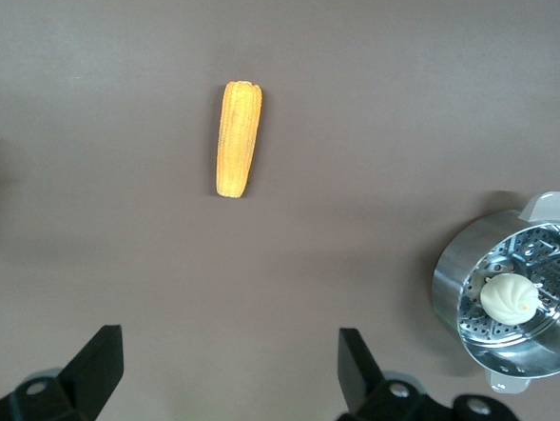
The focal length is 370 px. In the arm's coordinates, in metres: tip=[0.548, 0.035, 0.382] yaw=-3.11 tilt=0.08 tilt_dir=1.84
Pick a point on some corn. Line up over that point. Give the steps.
Corn: pixel (241, 103)
Spot straight below the gripper: (242, 194)
Offset right in the picture ≈ 0.002 m
Offset up in the picture ≈ 0.123 m
Picture right, in the arm's axes = (cos(yaw), sin(yaw)) = (cos(-3.11), sin(-3.11)) = (-1.000, -0.032)
Picture up, in the arm's axes = (-sin(yaw), cos(yaw)) = (0.032, -1.000)
Move = offset right × picture right + offset up × picture up = 0.002 × (-1.000, -0.032) + 0.123 × (0.032, -1.000) = (0.002, -0.123) m
Target = tip + move = (0.548, 0.035) + (0.002, -0.123) = (0.550, -0.088) m
Distance to move = √(0.002² + (-0.123)²) = 0.123 m
Lined up before moving (within 0.02 m)? 0.123 ≥ 0.02, so no
